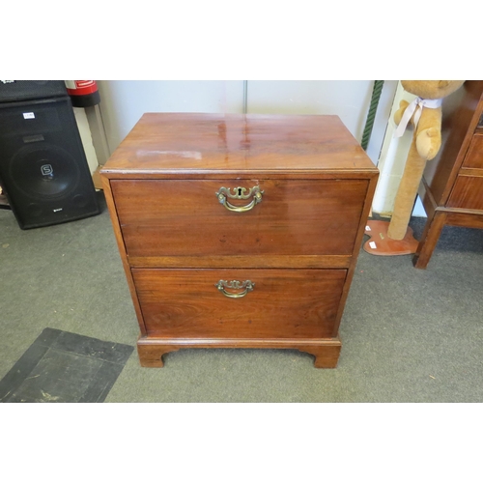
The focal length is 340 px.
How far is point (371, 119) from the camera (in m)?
1.506
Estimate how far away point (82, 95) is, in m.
1.558
